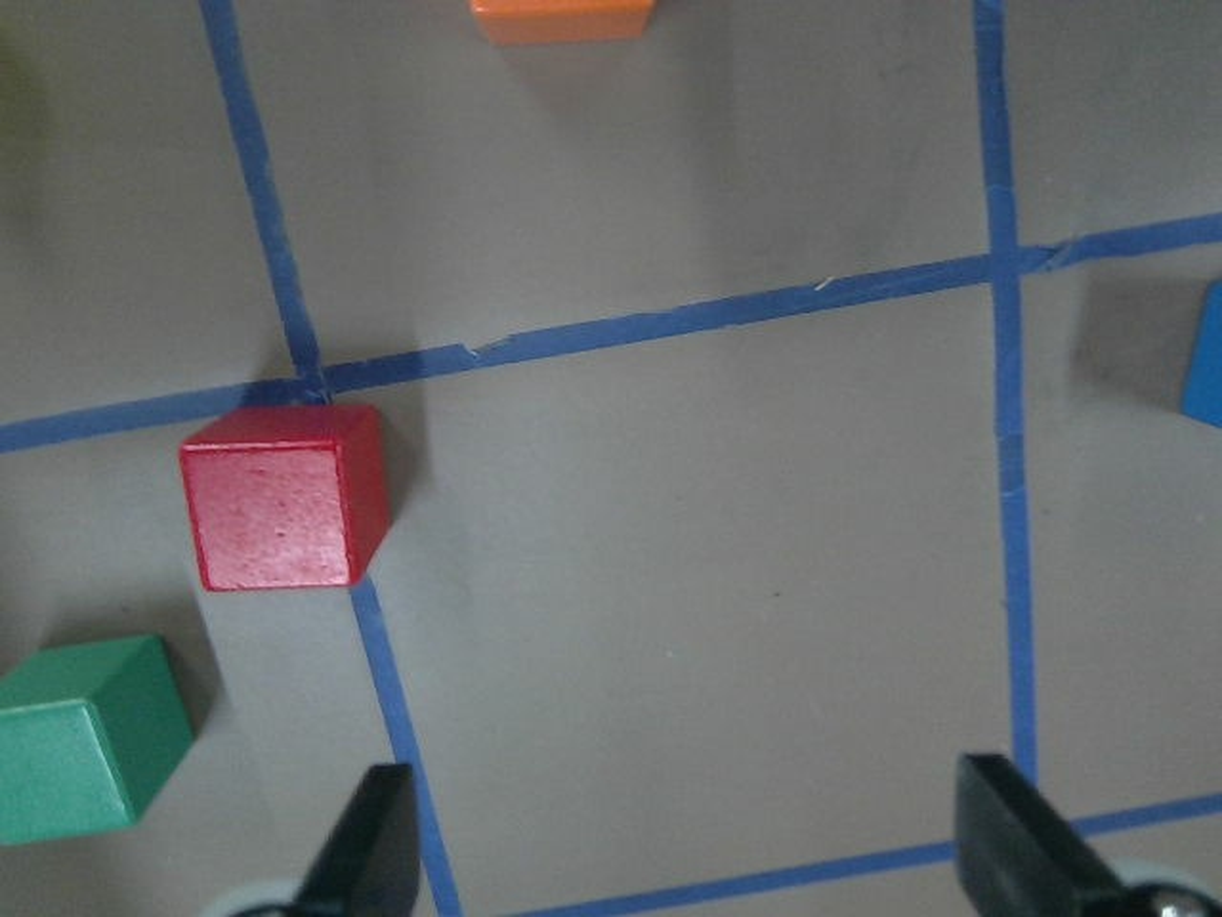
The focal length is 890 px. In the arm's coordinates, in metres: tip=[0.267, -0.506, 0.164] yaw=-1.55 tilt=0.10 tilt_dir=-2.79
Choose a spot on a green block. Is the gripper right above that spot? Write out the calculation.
Green block: pixel (96, 730)
Spot straight below the gripper: (632, 519)
Error right in the image ≈ -0.179 m
Error up in the image ≈ -0.053 m
Image right, in the arm's axes = (cos(yaw), sin(yaw)) = (cos(-1.55), sin(-1.55)) = (0.021, -1.000)
Image up, in the arm's axes = (-sin(yaw), cos(yaw)) = (1.000, 0.021)
Move = error right × image right + error up × image up = -0.179 × (0.021, -1.000) + (-0.053) × (1.000, 0.021) = (-0.057, 0.178) m
Goal = tip + move = (0.267, -0.506) + (-0.057, 0.178) = (0.210, -0.328) m
Length of the move = √((-0.057)² + 0.178²) = 0.187 m
Lined up (within 0.02 m)? 0.187 ≥ 0.02, so no
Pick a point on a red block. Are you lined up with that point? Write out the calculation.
Red block: pixel (287, 482)
Spot straight below the gripper: (632, 519)
Error right in the image ≈ -0.107 m
Error up in the image ≈ 0.029 m
Image right, in the arm's axes = (cos(yaw), sin(yaw)) = (cos(-1.55), sin(-1.55)) = (0.021, -1.000)
Image up, in the arm's axes = (-sin(yaw), cos(yaw)) = (1.000, 0.021)
Move = error right × image right + error up × image up = -0.107 × (0.021, -1.000) + 0.029 × (1.000, 0.021) = (0.027, 0.108) m
Goal = tip + move = (0.267, -0.506) + (0.027, 0.108) = (0.294, -0.398) m
Length of the move = √(0.027² + 0.108²) = 0.111 m
Lined up (within 0.02 m)? 0.111 ≥ 0.02, so no
